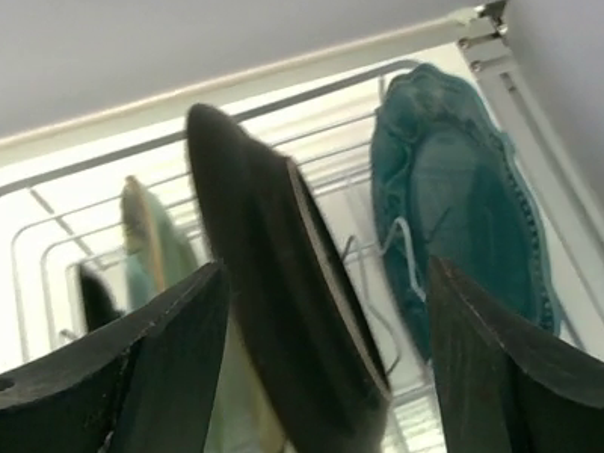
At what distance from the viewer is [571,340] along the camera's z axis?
414 mm

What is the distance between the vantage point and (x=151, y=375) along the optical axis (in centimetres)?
9.6

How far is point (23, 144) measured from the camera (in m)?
0.547

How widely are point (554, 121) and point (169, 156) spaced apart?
332mm

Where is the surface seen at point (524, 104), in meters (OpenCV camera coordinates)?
(0.194, -0.106, 0.503)

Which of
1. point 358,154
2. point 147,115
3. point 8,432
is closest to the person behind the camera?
point 8,432

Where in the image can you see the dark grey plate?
(277,239)

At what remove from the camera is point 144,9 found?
463mm

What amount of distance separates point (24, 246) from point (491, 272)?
14.58 inches

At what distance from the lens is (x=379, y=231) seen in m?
0.420

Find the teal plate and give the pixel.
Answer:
[458, 209]

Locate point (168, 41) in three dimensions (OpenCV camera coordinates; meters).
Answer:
(-0.110, -0.154, 0.497)

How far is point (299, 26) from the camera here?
520 mm

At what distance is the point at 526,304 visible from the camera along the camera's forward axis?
267 millimetres

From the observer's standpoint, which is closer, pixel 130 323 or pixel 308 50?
pixel 130 323

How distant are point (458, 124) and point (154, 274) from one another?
16.2 centimetres

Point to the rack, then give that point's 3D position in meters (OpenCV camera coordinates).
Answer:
(423, 432), at (0.081, 0.137, 0.398)

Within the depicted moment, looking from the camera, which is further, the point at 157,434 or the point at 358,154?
the point at 358,154

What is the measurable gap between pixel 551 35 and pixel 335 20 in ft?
0.611

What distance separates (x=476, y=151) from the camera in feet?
0.940
